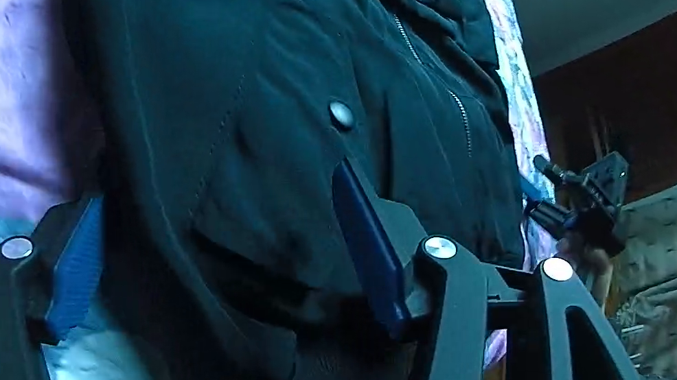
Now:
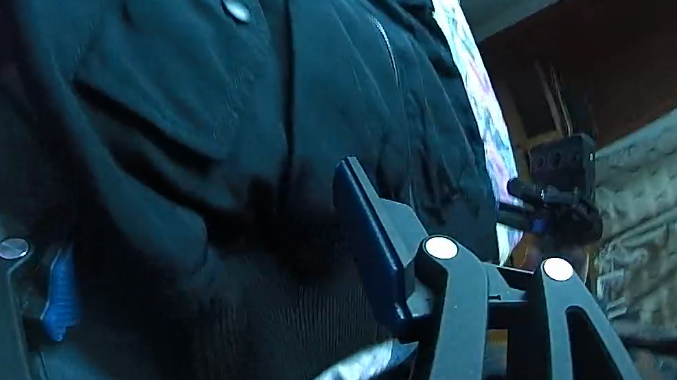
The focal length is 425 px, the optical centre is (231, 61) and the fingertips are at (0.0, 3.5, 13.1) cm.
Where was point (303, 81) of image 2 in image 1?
[399, 190]
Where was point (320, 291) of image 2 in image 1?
[381, 367]
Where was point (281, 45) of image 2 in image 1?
[380, 150]
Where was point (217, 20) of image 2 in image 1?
[324, 130]
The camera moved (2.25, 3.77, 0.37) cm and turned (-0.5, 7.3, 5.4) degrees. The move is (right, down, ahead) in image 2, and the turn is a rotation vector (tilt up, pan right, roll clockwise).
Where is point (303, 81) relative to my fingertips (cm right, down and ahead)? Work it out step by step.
Match in image 1: (399, 190)
Lens distortion: too large to triangulate
Depth by eye ≈ 15.0 cm
Right of the camera = (x - centre x) × depth / focal length = (303 - 231) × 15.0 / 425 = 2.5 cm
Down from the camera = (y - centre y) × depth / focal length = (81 - 61) × 15.0 / 425 = 0.7 cm
From the fingertips = (right, down, depth) - fingertips = (2.5, 0.7, 15.0) - (0.0, 3.5, 13.1) = (2.5, -2.8, 1.9) cm
If I closed now, would that point be between the fingertips? no
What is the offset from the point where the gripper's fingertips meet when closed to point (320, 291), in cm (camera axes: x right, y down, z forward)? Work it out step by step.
Match in image 1: (381, 367)
Lens distortion: too large to triangulate
Depth by eye ≈ 13.1 cm
Right of the camera ≈ 3.1 cm
Down from the camera ≈ 8.1 cm
From the fingertips = (right, down, depth) - fingertips = (3.1, 8.1, 13.1) - (0.0, 3.5, 13.1) = (3.1, 4.6, 0.0) cm
If I closed now, would that point be between the fingertips? no
